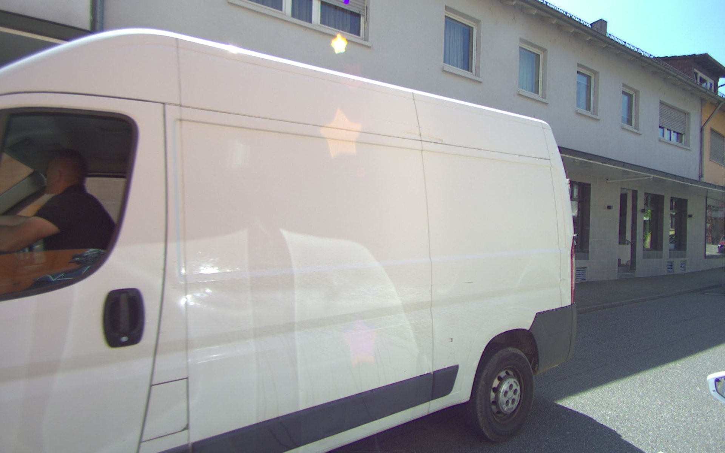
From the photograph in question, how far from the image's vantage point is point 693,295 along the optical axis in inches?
371

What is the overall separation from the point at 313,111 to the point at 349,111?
9.3 inches

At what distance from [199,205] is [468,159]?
2.36m

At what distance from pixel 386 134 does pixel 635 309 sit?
784 cm

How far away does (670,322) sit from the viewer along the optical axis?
643 cm

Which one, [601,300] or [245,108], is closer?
[245,108]

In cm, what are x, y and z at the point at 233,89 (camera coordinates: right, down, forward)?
(-64, -65, 180)

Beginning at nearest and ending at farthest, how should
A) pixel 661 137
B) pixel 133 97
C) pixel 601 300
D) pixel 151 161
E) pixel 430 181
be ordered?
pixel 133 97 < pixel 151 161 < pixel 430 181 < pixel 601 300 < pixel 661 137

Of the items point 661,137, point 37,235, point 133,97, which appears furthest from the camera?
point 661,137

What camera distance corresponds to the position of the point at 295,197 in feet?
6.28

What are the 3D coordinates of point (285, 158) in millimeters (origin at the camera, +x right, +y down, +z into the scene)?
(-412, -351, 1926)

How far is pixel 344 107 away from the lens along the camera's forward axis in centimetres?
215

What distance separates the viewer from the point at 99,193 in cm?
155

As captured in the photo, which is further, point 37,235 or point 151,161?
point 151,161

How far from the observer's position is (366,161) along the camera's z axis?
7.19 feet

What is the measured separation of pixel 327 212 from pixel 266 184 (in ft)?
1.22

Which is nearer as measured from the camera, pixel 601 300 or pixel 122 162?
pixel 122 162

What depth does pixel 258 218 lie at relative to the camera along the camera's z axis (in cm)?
180

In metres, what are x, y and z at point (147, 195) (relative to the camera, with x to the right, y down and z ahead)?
(-1.19, -0.18, 2.03)

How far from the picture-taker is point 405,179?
7.67 feet

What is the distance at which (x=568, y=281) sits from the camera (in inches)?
127

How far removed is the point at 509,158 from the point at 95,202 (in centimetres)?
264

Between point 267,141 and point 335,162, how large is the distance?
16.1 inches
